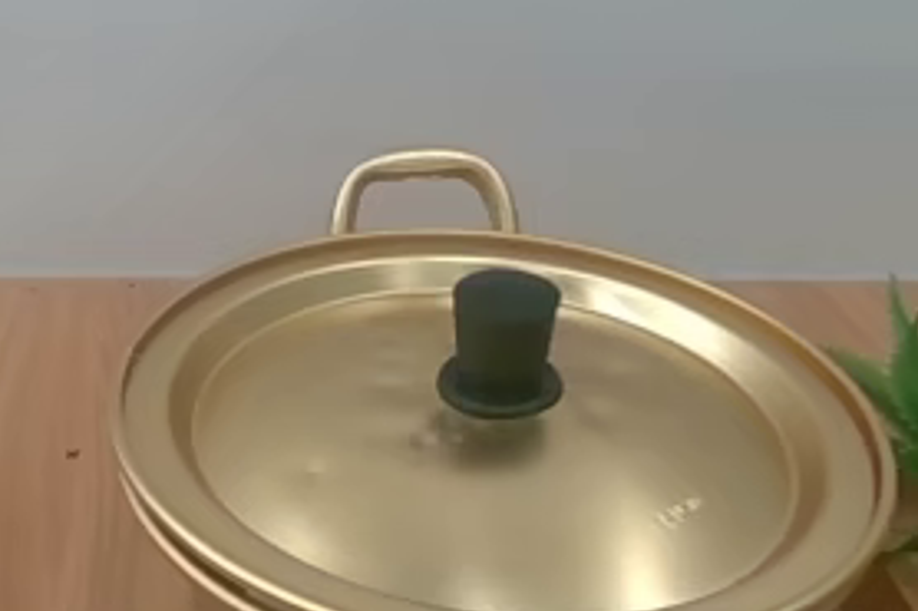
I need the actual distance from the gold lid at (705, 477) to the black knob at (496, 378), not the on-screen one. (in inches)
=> 2
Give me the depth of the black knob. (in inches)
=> 11
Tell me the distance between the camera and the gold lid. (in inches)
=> 11
